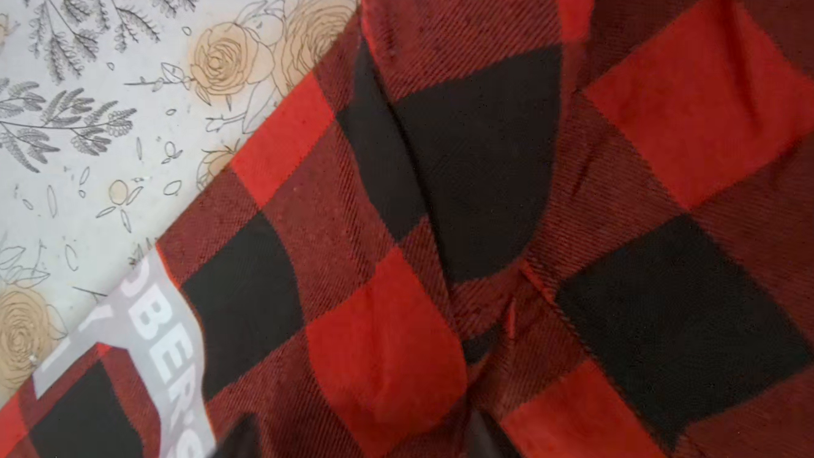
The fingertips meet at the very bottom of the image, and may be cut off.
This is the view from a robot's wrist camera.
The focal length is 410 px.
<question>For the fingertips to meet the cloth at (589,207), what sideways, vertical and forward/back shift is required?
[A] 6.2 centimeters right, 3.6 centimeters up and 3.7 centimeters forward [B] 6.2 centimeters left, 3.6 centimeters down and 3.7 centimeters forward [C] 6.2 centimeters right, 3.6 centimeters down and 3.7 centimeters forward [D] 6.2 centimeters left, 3.6 centimeters up and 3.7 centimeters forward</question>
<answer>A</answer>
